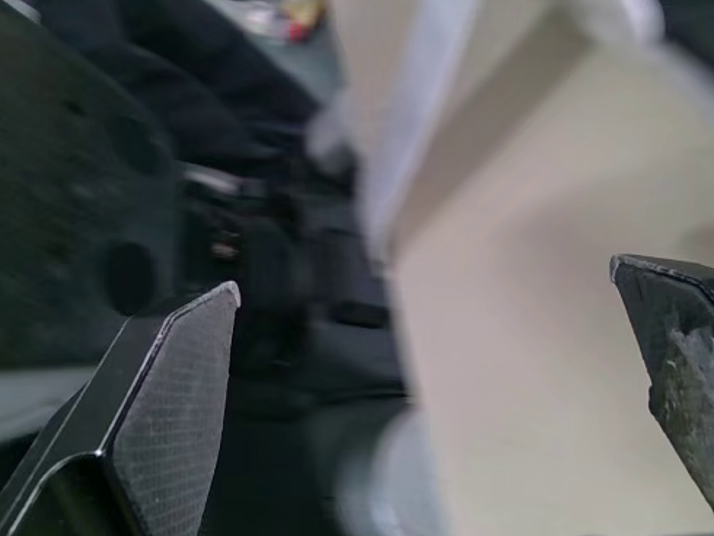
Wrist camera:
[request] Between point <155, 372> and point <214, 427>, what's closest to the camera?
[reply] Should be point <155, 372>.
[request] what's the gap in depth from point <630, 297> to point <496, 73>
[reply] About 7.7 centimeters further away.
[request] Give the 3D distance separating point <155, 372> and point <660, 329>.
[reply] My estimate is 7.2 centimeters.
